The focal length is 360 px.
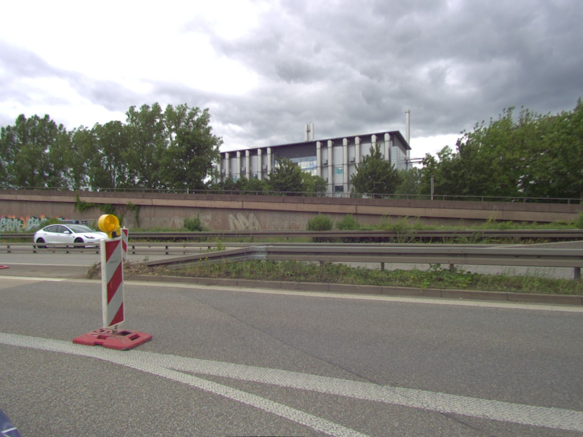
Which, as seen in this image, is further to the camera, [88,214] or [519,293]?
[88,214]

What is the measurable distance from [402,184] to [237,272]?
35266mm

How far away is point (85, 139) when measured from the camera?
55.5 meters

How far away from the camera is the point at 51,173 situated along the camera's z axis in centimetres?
6409

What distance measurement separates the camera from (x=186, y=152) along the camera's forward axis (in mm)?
46135

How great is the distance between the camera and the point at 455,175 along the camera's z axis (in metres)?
37.0

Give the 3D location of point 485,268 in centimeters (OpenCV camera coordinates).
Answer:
(349, 87, 682)

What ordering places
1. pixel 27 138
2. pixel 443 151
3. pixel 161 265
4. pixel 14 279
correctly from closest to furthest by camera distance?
1. pixel 14 279
2. pixel 161 265
3. pixel 443 151
4. pixel 27 138

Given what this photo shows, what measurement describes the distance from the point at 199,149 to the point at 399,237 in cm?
3614

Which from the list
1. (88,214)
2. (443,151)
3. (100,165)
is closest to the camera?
(88,214)

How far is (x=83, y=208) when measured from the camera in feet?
125

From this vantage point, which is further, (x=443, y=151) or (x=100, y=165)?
(x=100, y=165)

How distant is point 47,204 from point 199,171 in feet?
58.1

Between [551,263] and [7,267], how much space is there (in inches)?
714

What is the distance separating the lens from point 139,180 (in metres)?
54.4

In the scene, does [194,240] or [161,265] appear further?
[194,240]

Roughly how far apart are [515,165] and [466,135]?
6.51 metres

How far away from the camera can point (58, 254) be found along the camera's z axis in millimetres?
20137

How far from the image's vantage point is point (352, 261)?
764cm

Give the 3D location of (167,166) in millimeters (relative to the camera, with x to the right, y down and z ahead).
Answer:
(-16070, -6599, 46122)

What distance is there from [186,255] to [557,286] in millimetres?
12469

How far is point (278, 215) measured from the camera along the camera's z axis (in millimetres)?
31744

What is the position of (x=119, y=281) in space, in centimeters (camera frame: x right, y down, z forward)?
(-431, 153, 885)
